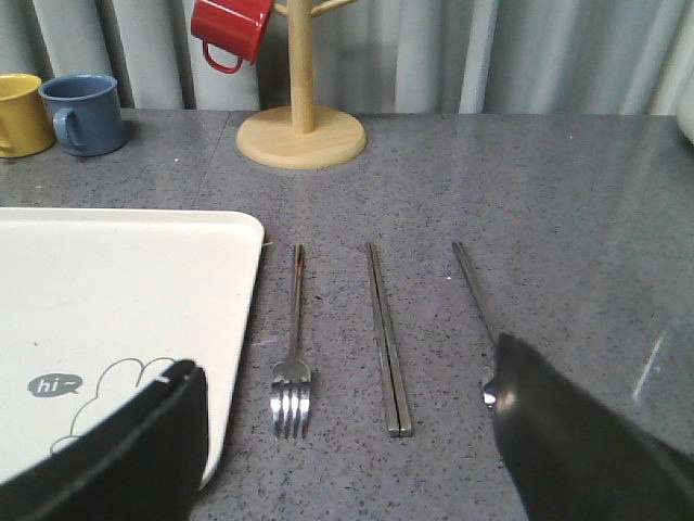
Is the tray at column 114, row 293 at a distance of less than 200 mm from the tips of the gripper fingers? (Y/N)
N
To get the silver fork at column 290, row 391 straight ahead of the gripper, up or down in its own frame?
down
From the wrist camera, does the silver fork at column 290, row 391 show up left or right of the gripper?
left
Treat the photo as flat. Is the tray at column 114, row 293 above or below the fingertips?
above
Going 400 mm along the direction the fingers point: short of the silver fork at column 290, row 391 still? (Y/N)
N
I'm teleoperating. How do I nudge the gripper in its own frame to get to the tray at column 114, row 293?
left 176 mm, down 102 mm, forward 264 mm
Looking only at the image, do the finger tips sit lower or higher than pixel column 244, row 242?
lower
